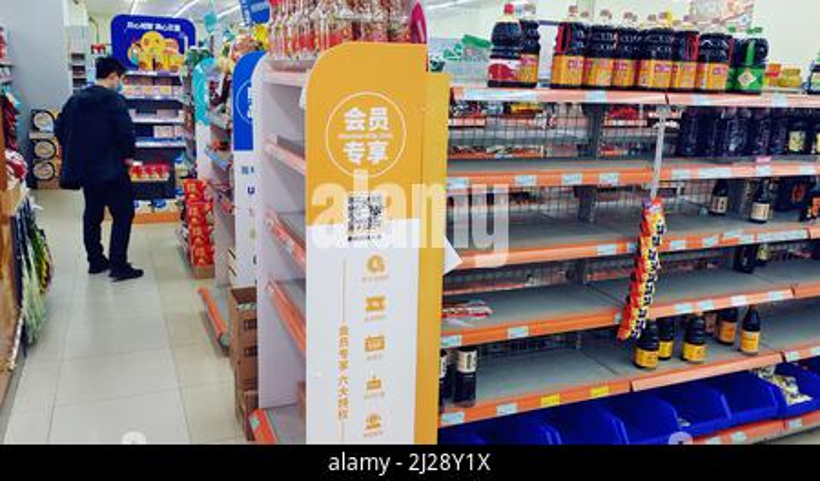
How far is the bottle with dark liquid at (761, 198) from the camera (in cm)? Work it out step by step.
Edges: (766, 180), (757, 222)
True span: about 21.0 cm
Apparent span = sqrt((766 - 757)^2 + (222 - 180)^2) = 43 px
Focal length: about 670 px
Distance from the camera = focal length * true span / apparent span = 670 * 21.0 / 43 = 327.2 cm
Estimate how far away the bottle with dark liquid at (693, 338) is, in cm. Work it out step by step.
Edges: (693, 314), (693, 362)
True span: about 21.8 cm
Apparent span = 362 - 314 = 48 px
Distance from the camera = focal length * true span / apparent span = 670 * 21.8 / 48 = 304.3 cm
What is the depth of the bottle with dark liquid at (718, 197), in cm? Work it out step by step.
Edges: (722, 179), (717, 215)
True span: about 18.5 cm
Apparent span = sqrt((722 - 717)^2 + (215 - 179)^2) = 36 px
Distance from the camera = focal length * true span / apparent span = 670 * 18.5 / 36 = 344.3 cm
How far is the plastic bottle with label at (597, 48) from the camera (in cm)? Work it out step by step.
Edges: (605, 9), (596, 88)
True span: about 30.8 cm
Apparent span = sqrt((605 - 596)^2 + (88 - 9)^2) = 80 px
Distance from the camera = focal length * true span / apparent span = 670 * 30.8 / 80 = 257.9 cm
